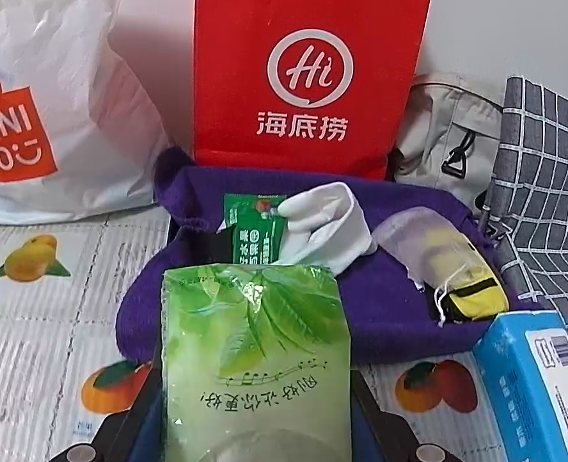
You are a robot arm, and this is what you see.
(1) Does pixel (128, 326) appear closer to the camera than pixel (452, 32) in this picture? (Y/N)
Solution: Y
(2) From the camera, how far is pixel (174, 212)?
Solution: About 14.0 in from the camera.
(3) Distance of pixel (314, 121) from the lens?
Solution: I'd estimate 16.0 in.
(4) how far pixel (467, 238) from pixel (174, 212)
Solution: approx 11.7 in
